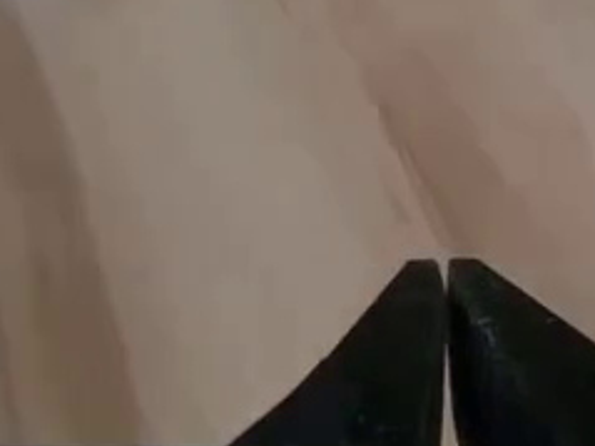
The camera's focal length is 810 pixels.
Operator: What's the range from the camera to point (369,140)?
Options: 17.3 in | 9.4 in
Robot: 9.4 in
Operator: I need to know if point (499,317) is closer than 2 in to the camera.
Options: No | Yes
Robot: No
Operator: How far is point (115,285) from me, looking through this camera?
Options: 10.8 in | 5.5 in | 21.0 in | 40.8 in
Robot: 10.8 in
Operator: What depth does the camera see point (110,412) at?
Options: 41.3 in | 26.0 in | 16.4 in | 10.3 in
Robot: 10.3 in
Operator: Could you estimate how far point (419,220) is from the camera?
Options: 5.2 in | 3.1 in | 8.8 in
Robot: 8.8 in
Operator: Can you tell if point (334,75) is closer to the camera than point (464,374)?
Options: No | Yes
Robot: No
Operator: I'm wondering how far point (110,412) is from point (464,374).
Options: 7.4 in | 0.9 in | 1.8 in | 3.7 in
Robot: 7.4 in
Operator: How far from point (499,317) is point (369,140)?
Options: 6.2 in | 4.3 in
Robot: 6.2 in
